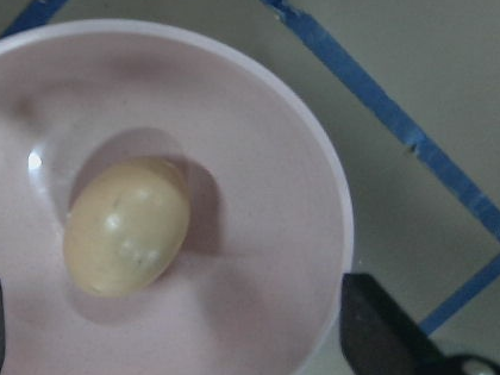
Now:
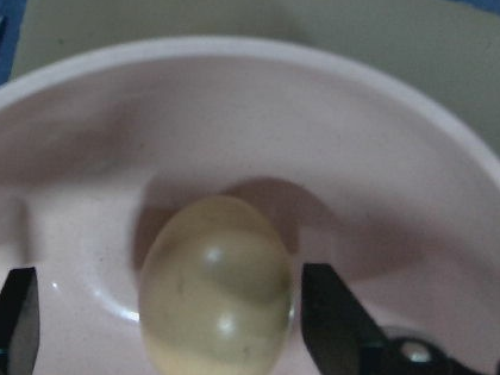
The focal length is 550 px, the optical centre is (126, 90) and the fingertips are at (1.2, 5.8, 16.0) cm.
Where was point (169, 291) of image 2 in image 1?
[106, 203]
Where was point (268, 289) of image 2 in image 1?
[168, 233]
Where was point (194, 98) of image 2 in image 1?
[178, 86]
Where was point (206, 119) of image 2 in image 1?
[177, 104]
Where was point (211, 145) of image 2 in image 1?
[170, 123]
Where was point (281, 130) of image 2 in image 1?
[222, 134]
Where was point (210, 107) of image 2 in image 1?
[184, 97]
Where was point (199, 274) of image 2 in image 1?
[132, 201]
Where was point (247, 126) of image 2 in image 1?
[201, 121]
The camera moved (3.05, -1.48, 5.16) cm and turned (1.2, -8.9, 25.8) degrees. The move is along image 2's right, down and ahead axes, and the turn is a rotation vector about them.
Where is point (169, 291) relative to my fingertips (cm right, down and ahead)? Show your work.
Match in image 1: (106, 203)
Lens distortion: small
With the camera's turn undone = (106, 203) rotated by (-1.2, 8.9, -25.8) degrees = (244, 195)
Shift in y = 195 − 291 = -96 px
Pixels from centre = 195 − 90 = 105 px
Depth = (focal length × move down − pixels from centre × move ahead) / shift = (550 × (-1.48) − 105 × 5.16) / (-96) = (-814 − 541.8) / (-96) = -1355.8 / (-96) = 14.1 cm
Right of the camera = (x − centre x) × depth / focal length = (169 − 126) × 14.1 / 550 = 1.1 cm
Down from the camera = (y − centre y) × depth / focal length = (291 − 90) × 14.1 / 550 = 5.2 cm
Offset = (right, down, depth) − fingertips = (1.1, 5.2, 14.1) − (1.2, 5.8, 16.0) = (-0.1, -0.6, -1.9) cm
Is that point where the fingertips would close? yes
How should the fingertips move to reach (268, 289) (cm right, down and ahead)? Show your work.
Match in image 1: (168, 233)
Lens distortion: small
With the camera's turn undone = (168, 233) rotated by (-1.2, 8.9, -25.8) degrees = (317, 197)
Shift in y = 197 − 289 = -92 px
Pixels from centre = 197 − 90 = 107 px
Depth = (focal length × move down − pixels from centre × move ahead) / shift = (550 × (-1.48) − 107 × 5.16) / (-92) = (-814 − 552.12) / (-92) = -1366.12 / (-92) = 14.8 cm
Right of the camera = (x − centre x) × depth / focal length = (268 − 126) × 14.8 / 550 = 3.8 cm
Down from the camera = (y − centre y) × depth / focal length = (289 − 90) × 14.8 / 550 = 5.4 cm
Offset = (right, down, depth) − fingertips = (3.8, 5.4, 14.8) − (1.2, 5.8, 16.0) = (2.6, -0.4, -1.2) cm
Is that point where the fingertips would close? maybe
